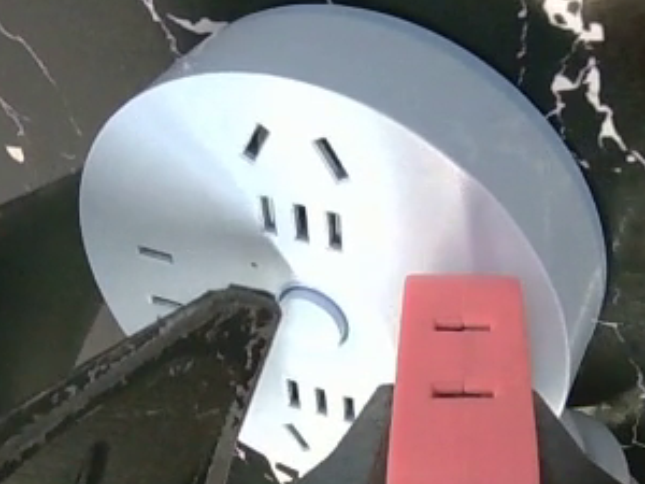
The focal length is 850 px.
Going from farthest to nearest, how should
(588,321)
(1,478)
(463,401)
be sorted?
(588,321)
(1,478)
(463,401)

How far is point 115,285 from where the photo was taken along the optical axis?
183 mm

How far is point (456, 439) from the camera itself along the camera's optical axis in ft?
0.302

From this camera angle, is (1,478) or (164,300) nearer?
(1,478)

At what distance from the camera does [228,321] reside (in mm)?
149

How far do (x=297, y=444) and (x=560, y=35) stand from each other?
10.2cm

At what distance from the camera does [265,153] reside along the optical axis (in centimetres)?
14.1

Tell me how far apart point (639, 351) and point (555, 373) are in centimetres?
3.7

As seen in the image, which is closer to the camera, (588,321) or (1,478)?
(1,478)

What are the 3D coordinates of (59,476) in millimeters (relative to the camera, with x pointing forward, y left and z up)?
(134, 40, -36)

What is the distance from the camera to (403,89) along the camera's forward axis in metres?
0.133

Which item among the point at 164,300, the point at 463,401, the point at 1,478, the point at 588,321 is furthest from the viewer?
the point at 164,300

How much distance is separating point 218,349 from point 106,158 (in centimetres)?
4.1

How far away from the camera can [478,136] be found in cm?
13.3

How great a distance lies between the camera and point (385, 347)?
5.94 inches

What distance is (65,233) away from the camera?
0.191 metres

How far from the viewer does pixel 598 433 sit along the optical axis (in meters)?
0.182

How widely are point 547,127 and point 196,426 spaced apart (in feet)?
0.263

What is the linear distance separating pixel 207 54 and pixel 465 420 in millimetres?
82

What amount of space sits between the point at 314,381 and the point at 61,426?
5.0cm

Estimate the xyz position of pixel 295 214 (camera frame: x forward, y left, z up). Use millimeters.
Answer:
(146, 4, 5)

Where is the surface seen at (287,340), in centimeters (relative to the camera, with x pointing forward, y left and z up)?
(16.3, 0.6, -1.9)

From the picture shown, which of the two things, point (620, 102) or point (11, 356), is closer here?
point (620, 102)
